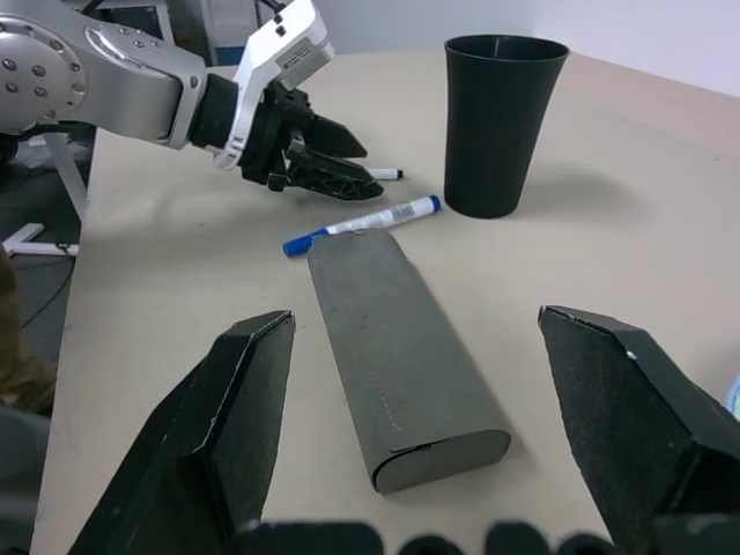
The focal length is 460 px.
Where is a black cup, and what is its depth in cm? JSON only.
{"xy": [491, 130], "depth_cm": 28.9}
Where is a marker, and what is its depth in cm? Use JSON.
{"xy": [422, 207], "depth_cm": 33.3}
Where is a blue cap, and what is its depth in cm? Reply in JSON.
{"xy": [296, 248], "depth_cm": 29.2}
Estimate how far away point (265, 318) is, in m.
0.091
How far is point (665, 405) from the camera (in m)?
0.062
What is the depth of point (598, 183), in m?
0.379
